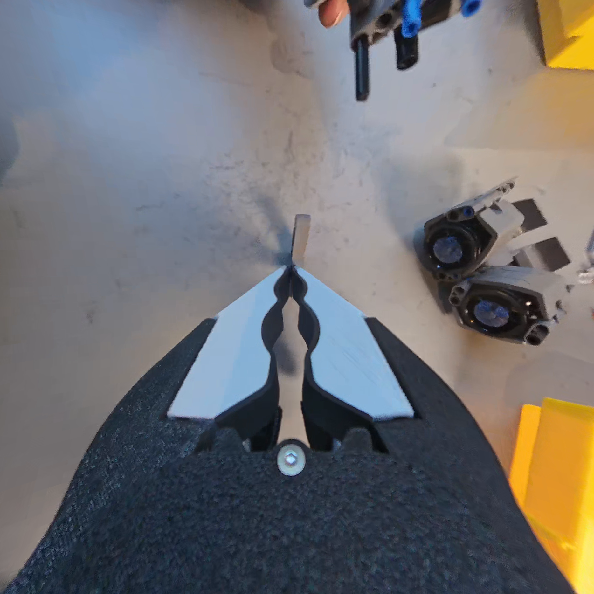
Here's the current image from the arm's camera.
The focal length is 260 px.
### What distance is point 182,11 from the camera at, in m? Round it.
Around 0.16 meters.

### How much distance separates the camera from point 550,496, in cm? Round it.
Around 13 centimeters.

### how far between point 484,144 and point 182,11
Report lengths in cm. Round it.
My estimate is 23 centimeters.

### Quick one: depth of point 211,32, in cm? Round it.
17 centimeters or so.

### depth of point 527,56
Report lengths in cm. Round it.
20 centimeters, roughly.

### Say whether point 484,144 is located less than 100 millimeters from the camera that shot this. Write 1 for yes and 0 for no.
0

